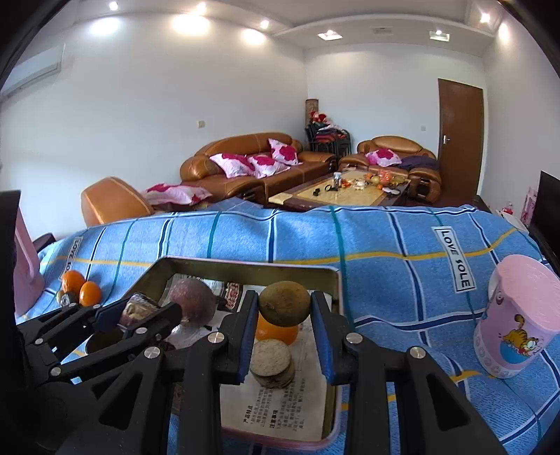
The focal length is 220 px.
Is the brown round fruit at 284,303 nearer than 0.2 m to the camera or not?
=> Yes.
Depth to the point at 137,200, please.
=> 0.89 m.
Estimate how far from the lens the point at 215,174 is.
=> 2.11 m.
What's the distance to the point at 399,91 from the camera position?
=> 2.65 m.
For this photo, is the point at 397,169 or the point at 273,177 closer to the camera?
=> The point at 273,177.
